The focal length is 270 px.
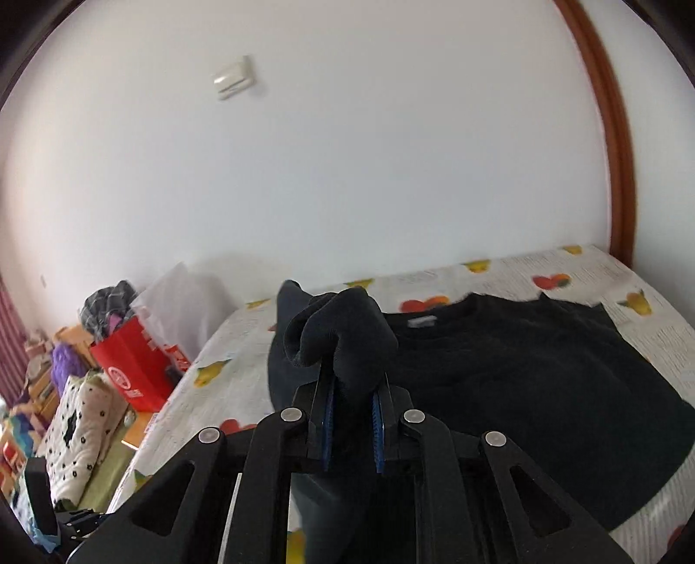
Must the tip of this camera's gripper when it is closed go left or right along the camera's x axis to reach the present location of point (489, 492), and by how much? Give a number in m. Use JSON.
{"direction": "right", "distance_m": 0.037}

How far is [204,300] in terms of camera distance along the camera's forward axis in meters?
0.60

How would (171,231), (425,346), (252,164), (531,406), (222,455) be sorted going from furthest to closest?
(171,231) > (252,164) > (425,346) > (531,406) > (222,455)

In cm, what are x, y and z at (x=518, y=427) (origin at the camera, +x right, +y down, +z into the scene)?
(14.1, 11.4, 17.6)

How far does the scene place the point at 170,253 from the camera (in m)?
0.59

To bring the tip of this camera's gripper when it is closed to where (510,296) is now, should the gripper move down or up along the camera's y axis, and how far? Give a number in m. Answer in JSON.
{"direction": "up", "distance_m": 0.032}

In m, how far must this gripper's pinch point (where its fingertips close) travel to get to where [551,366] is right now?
0.23

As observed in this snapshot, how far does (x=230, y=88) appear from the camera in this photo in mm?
386

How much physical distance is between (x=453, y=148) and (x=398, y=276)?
27.5 cm

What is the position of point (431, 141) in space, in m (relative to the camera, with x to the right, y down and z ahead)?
(0.143, -0.278, 0.417)

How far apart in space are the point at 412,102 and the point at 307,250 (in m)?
0.36

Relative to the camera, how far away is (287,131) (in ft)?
1.42

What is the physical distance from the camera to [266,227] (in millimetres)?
532

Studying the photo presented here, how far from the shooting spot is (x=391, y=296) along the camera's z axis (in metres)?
0.47

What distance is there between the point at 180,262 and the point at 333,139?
0.44 metres

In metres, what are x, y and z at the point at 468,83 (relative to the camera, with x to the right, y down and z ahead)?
(0.213, -0.392, 0.347)

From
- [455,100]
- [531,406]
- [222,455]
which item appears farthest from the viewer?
[455,100]

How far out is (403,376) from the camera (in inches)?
11.28

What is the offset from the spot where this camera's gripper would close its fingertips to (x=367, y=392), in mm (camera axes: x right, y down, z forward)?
(5, 5, -22)

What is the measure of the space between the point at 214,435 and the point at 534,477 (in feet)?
0.32

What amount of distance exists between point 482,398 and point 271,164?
51.9 centimetres

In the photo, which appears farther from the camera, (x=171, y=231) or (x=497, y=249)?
(x=171, y=231)

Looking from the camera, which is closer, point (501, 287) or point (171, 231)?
point (501, 287)

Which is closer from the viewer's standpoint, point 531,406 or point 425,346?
point 531,406

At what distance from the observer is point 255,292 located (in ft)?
2.00

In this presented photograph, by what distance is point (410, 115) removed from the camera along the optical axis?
39.7 centimetres

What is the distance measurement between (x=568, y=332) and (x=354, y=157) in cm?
44.6
